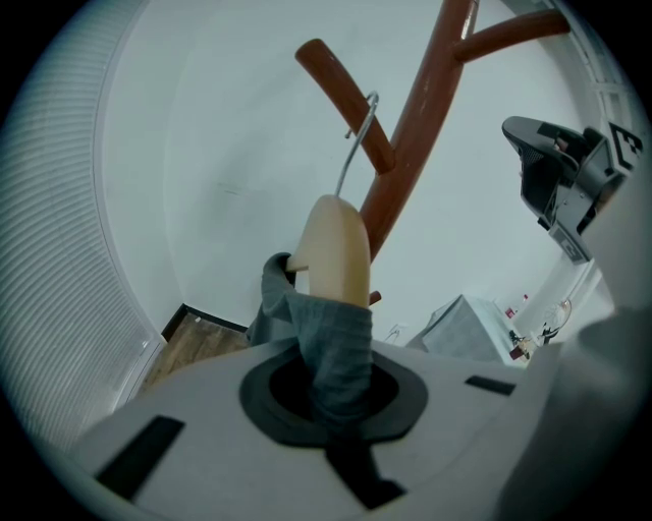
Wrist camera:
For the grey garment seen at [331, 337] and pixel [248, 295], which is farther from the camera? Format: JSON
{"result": "pixel [248, 295]"}

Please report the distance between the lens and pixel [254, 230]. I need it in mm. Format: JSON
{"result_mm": 517}

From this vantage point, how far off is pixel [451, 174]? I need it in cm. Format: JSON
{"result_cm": 41.3}

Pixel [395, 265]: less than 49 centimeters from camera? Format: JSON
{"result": false}

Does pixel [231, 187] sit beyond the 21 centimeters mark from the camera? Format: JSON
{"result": true}

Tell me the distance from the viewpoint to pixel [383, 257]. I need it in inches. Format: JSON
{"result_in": 23.2}

